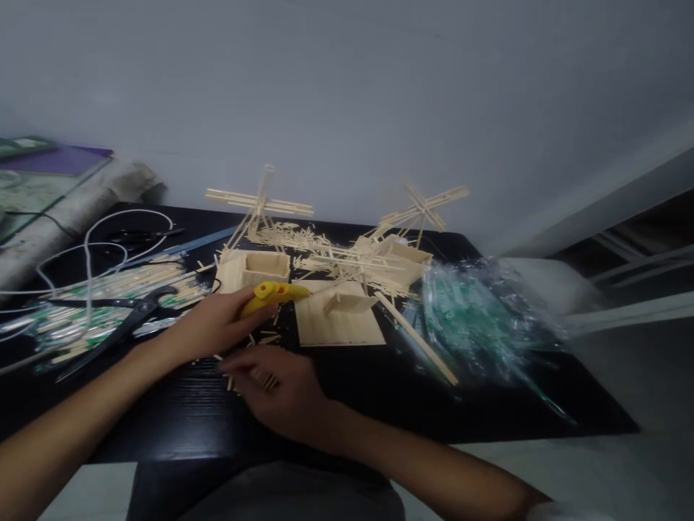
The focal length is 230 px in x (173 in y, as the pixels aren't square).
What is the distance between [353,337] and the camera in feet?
1.343

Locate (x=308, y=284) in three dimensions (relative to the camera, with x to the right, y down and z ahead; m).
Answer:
(-0.079, 0.063, 0.450)

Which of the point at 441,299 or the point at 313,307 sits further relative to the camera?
the point at 441,299

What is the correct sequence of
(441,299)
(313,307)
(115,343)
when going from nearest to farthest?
(115,343)
(313,307)
(441,299)

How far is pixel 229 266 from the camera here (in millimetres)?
429

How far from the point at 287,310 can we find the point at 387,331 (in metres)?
0.191

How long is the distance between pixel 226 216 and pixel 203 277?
0.964 ft

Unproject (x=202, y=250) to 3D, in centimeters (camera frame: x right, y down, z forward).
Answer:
(-31.2, -2.8, 44.1)

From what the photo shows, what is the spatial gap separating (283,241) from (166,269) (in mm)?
264

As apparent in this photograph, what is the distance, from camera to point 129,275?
1.101ft

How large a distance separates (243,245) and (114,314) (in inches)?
11.35

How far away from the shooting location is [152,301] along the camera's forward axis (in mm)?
308

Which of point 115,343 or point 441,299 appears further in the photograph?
point 441,299

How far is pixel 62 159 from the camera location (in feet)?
1.381

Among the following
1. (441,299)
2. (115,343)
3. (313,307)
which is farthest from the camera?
(441,299)

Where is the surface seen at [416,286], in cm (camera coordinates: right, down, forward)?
(14.4, 7.5, 55.3)

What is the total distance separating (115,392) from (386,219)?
1.830ft

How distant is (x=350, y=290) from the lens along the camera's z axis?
49.1 cm

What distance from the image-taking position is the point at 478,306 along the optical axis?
1.670ft

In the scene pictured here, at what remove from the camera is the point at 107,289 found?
311mm

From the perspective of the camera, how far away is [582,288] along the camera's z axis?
1317 mm

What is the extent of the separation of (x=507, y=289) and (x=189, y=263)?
0.722 metres
